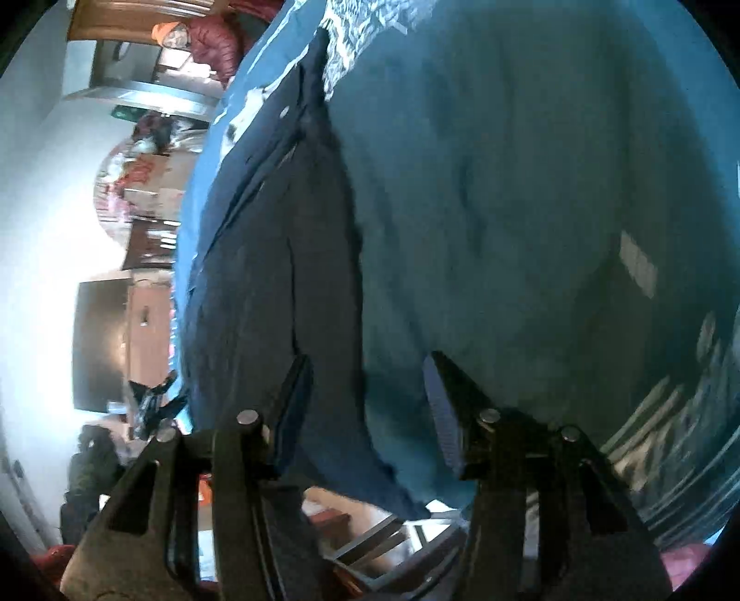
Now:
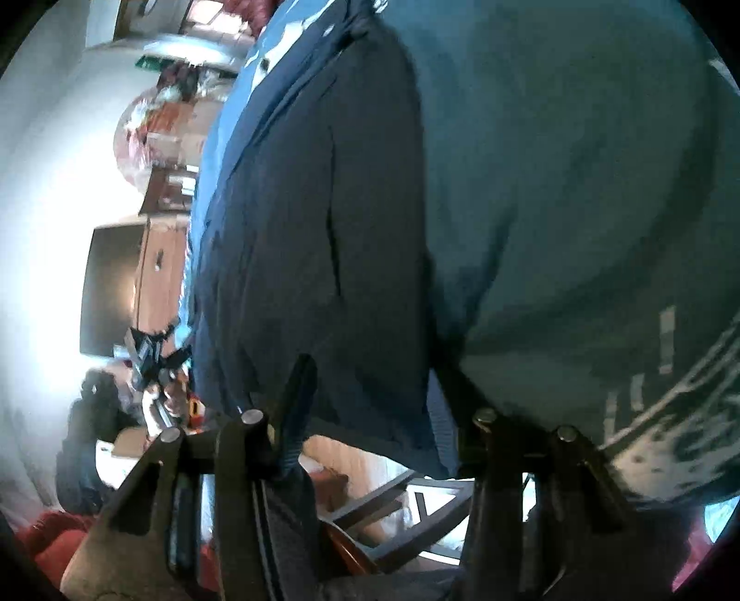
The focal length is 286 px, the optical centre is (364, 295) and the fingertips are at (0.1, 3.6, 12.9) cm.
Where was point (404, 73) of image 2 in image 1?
[344, 188]
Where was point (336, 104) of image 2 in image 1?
[291, 212]
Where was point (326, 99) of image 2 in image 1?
[283, 205]
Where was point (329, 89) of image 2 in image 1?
[284, 195]
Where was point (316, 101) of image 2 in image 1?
[275, 203]
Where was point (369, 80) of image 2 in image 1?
[317, 188]
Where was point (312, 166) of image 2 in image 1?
[276, 264]
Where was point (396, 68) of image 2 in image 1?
[337, 181]
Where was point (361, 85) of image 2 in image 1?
[312, 196]
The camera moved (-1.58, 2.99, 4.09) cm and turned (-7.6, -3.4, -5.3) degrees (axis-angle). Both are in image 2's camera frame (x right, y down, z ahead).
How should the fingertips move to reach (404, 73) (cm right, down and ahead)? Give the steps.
In image 1: (344, 188)
Lens distortion: too large to triangulate
Depth ≈ 11.0 cm
Right of the camera ≈ 2.0 cm
Down from the camera ≈ -11.1 cm
Offset = (right, down, depth) - fingertips = (2.0, -11.1, 11.0) - (0.1, 3.6, 12.9) = (1.9, -14.7, -1.9) cm
Between the fingers? no
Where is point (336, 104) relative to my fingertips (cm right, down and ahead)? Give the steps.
In image 1: (291, 212)
Lens distortion: too large to triangulate
Depth ≈ 15.8 cm
Right of the camera ≈ -1.9 cm
Down from the camera ≈ -12.7 cm
Offset = (right, down, depth) - fingertips = (-1.9, -12.7, 15.8) - (0.1, 3.6, 12.9) = (-2.0, -16.3, 2.9) cm
Between the fingers? no
